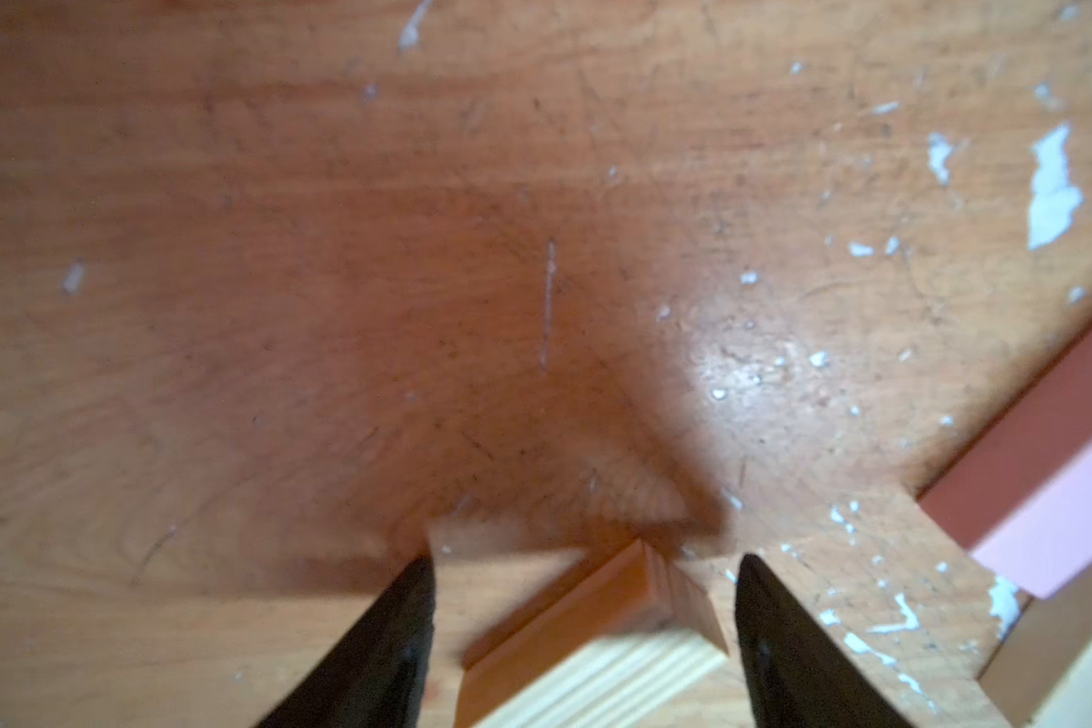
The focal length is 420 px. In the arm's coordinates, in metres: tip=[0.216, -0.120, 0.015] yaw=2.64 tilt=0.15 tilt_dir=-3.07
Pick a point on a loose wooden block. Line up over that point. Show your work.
Loose wooden block: pixel (595, 632)
Spot straight below the gripper: (585, 578)
Offset right in the picture ≈ 0.000 m
Offset up in the picture ≈ -0.002 m
Picture right, in the arm's axes = (cos(yaw), sin(yaw)) = (cos(2.64), sin(2.64)) = (-0.877, 0.481)
Picture up, in the arm's axes = (-sin(yaw), cos(yaw)) = (-0.481, -0.877)
Move = offset right · picture right + offset up · picture up = 0.000 · (-0.877, 0.481) + (-0.002) · (-0.481, -0.877) = (0.001, 0.002) m
Goal = tip + move = (0.216, -0.120) + (0.001, 0.002) = (0.217, -0.118) m
Distance to move = √(0.001² + 0.002²) = 0.002 m
Lined up to begin with (within 0.02 m)? 0.002 < 0.02, so yes
